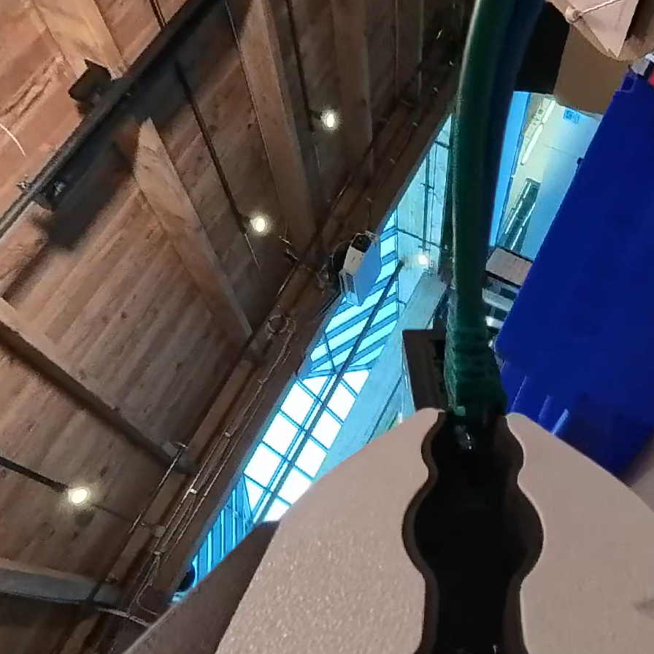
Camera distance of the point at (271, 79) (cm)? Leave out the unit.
485
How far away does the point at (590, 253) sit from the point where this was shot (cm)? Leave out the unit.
35
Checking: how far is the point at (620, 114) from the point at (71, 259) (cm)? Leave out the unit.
400
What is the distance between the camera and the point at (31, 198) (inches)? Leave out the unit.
121
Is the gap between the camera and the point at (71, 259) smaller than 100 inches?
nope
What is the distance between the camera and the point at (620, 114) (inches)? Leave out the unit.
16
